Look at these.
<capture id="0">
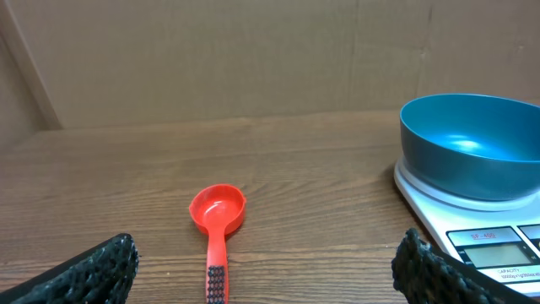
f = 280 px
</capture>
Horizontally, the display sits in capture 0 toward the right.
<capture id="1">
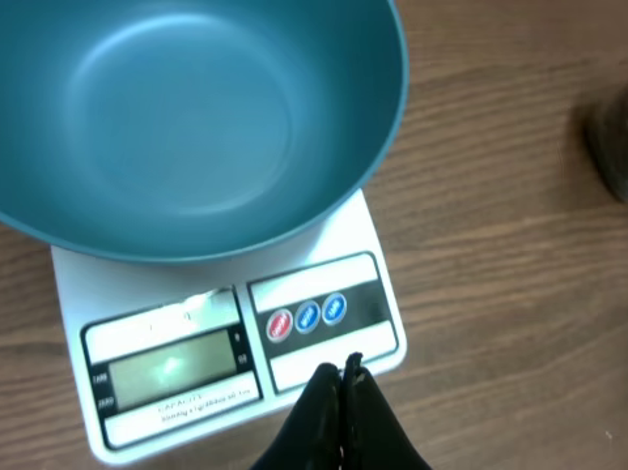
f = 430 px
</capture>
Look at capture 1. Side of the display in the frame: left.
